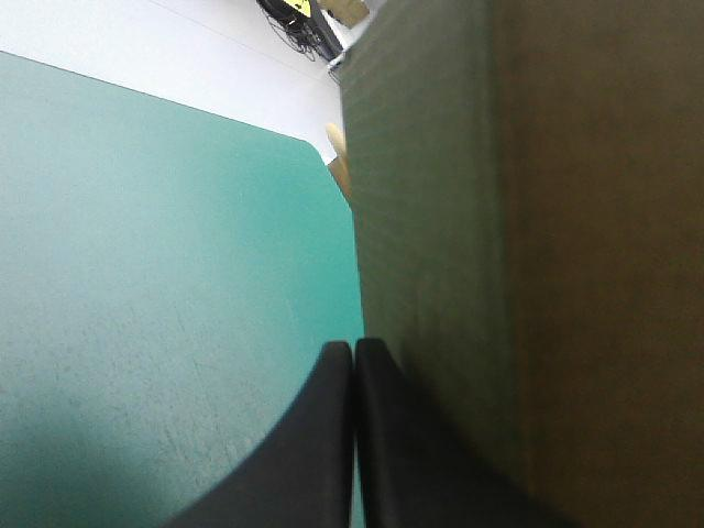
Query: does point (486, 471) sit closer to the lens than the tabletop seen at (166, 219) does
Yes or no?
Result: yes
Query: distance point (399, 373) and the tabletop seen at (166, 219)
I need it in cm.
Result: 51.2 cm
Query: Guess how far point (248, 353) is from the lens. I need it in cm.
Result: 53.9 cm
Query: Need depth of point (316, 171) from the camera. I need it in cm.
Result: 93.9 cm
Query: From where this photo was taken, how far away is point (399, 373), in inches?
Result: 3.9 in
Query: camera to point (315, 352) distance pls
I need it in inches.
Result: 24.7 in
